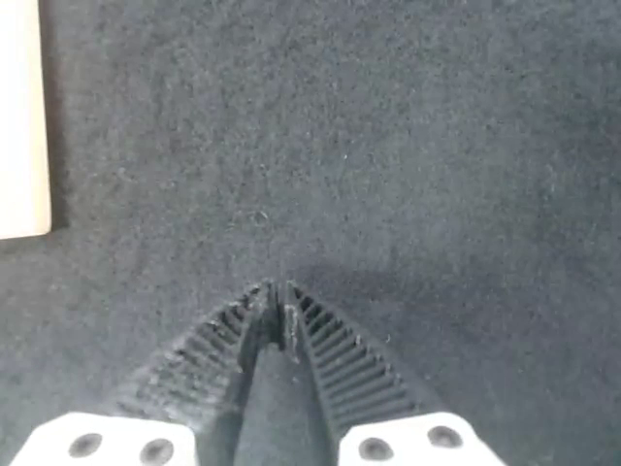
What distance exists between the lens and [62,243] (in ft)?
0.450

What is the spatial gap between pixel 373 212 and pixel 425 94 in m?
0.041

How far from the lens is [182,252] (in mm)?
137

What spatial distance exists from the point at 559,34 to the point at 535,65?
1.3 cm

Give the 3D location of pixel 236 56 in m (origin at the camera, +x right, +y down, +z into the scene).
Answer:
(-0.022, -0.054, 0.141)

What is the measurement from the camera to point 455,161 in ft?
0.454

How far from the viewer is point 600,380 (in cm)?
13.4

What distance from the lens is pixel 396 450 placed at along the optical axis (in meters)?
0.072

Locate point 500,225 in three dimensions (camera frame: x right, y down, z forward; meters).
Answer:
(0.061, 0.000, 0.137)

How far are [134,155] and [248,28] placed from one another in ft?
0.178

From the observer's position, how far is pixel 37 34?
14.1cm

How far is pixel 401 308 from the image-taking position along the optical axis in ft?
0.445

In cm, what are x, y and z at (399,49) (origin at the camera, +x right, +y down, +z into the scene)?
(3.0, -5.6, 14.0)

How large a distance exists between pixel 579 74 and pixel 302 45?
0.088 metres

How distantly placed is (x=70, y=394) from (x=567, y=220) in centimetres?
16.1

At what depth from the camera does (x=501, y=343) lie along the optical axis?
135mm

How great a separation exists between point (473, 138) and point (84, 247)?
0.412ft

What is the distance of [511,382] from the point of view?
134mm
